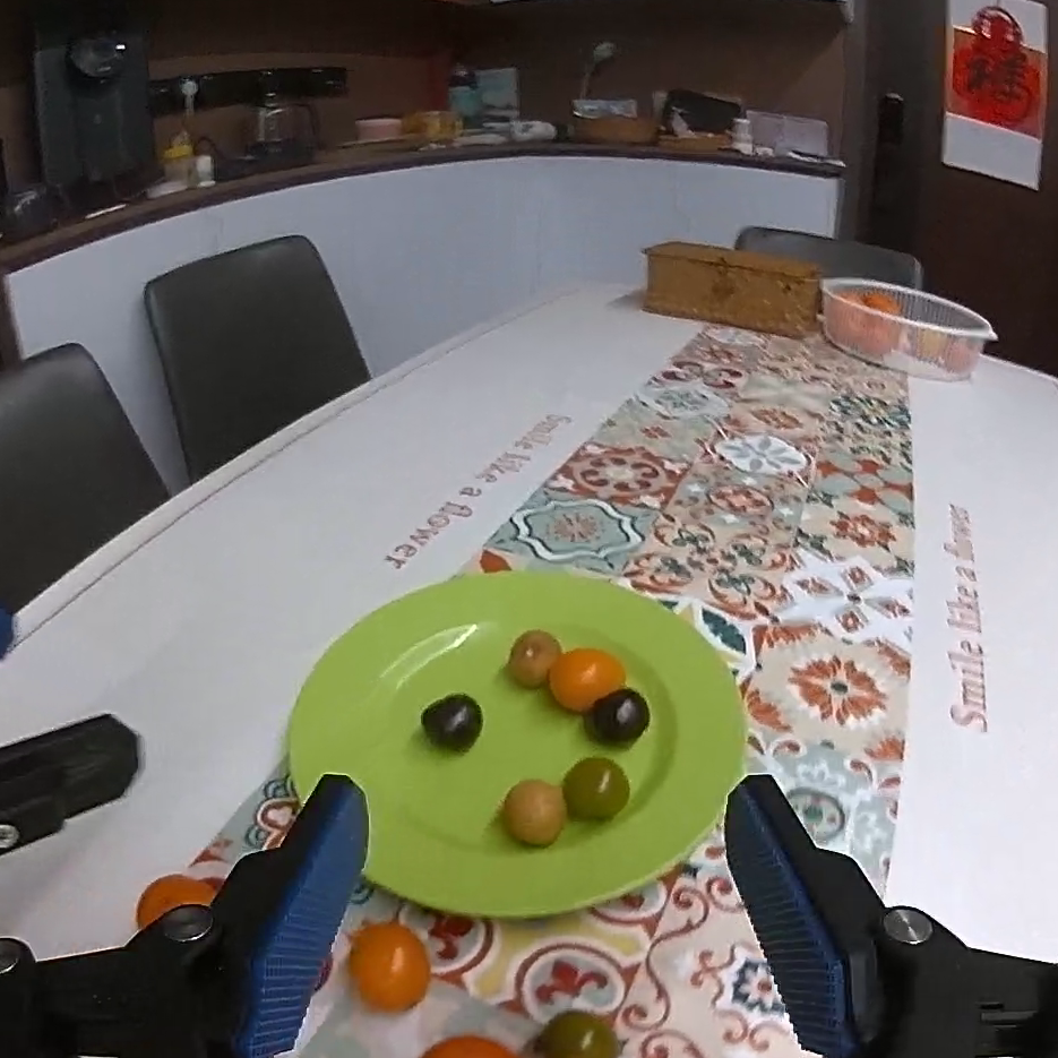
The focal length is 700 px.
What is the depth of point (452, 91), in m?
1.87
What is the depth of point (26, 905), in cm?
24.2
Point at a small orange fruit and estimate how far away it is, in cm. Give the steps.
Pixel: (583, 673)
Endpoints: (554, 696), (613, 656)
Size in the image = sqrt((613 - 554)**2 + (696 - 656)**2) = 71 px
Actual size ~ 3.4 cm
Depth = focal length * actual size / size in the image = 700 * 3.4 / 71 = 33.5 cm
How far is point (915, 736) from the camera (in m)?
0.33
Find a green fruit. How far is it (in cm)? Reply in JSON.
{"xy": [577, 1046], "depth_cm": 19.7}
